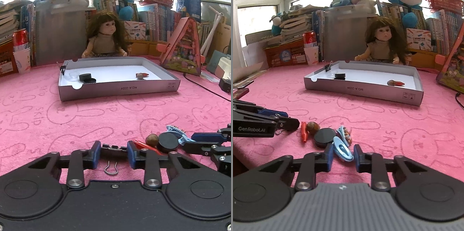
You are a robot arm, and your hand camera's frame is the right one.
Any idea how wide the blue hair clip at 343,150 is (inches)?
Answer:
About 0.6 in.
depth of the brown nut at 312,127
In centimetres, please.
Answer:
About 20.0 cm.
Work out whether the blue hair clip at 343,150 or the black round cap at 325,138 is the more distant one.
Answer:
The black round cap.
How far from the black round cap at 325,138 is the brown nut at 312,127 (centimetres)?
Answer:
About 2.7 cm.
